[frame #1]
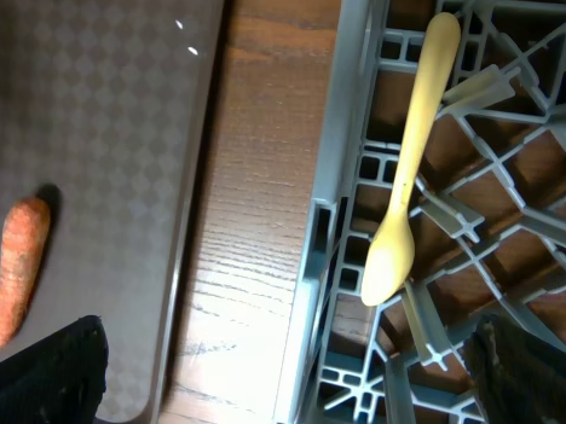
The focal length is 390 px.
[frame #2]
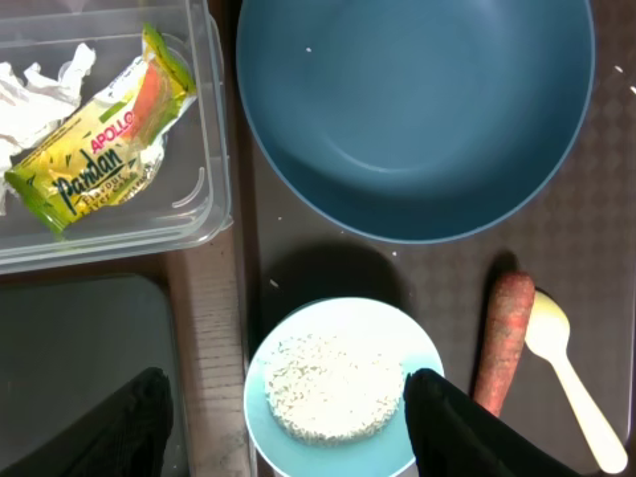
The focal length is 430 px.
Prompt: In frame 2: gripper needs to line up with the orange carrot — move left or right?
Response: right

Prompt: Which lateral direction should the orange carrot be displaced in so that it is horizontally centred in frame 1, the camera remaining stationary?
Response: right

